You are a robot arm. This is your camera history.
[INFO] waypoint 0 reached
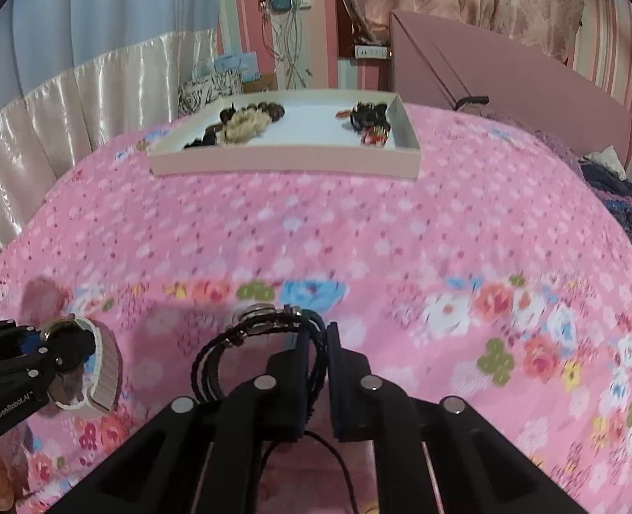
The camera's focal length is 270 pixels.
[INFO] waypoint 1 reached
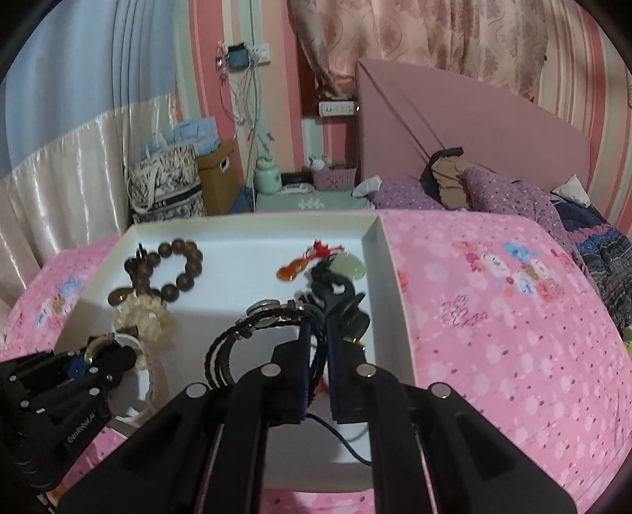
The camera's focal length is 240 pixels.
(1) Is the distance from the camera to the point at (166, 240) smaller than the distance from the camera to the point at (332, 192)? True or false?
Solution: True
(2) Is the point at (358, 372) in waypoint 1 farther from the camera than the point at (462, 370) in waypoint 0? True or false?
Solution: False
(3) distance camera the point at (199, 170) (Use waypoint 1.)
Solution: 29.7 inches
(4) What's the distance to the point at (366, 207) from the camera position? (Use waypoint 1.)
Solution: 35.2 inches
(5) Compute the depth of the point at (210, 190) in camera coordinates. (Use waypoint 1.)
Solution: 32.0 inches
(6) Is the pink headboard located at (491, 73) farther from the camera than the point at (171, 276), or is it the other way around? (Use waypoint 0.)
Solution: The pink headboard located at (491, 73)
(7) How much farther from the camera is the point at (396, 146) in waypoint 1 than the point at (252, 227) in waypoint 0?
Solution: 26.0 inches
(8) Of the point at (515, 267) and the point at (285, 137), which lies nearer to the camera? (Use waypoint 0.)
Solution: The point at (515, 267)
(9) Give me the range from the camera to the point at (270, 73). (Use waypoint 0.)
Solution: 40.8 inches
